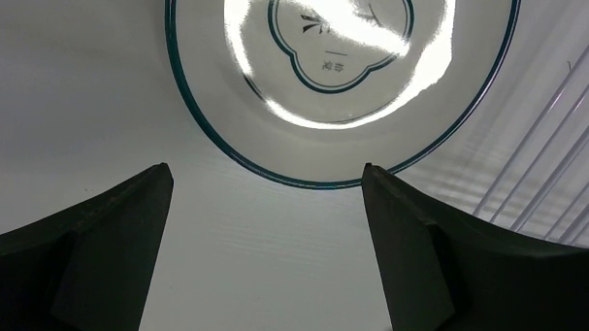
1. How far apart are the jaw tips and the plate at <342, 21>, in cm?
roughly 9.1 centimetres
